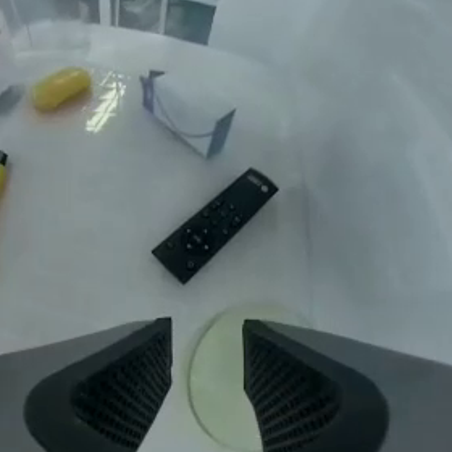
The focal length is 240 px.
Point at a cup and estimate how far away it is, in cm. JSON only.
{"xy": [215, 388], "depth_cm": 19.8}
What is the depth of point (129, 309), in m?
0.214
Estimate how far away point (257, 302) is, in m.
0.242
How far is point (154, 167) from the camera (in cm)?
29.1
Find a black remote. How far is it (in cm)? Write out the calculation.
Pixel: (215, 225)
Endpoints: (202, 208), (232, 237)
Apparent span = √((232 − 202)² + (237 − 208)²) = 42 px
Physical span ≈ 4.5 cm
Distance from the camera = focal length × physical span ÷ apparent span = 240 × 4.5 ÷ 42 = 25.7 cm
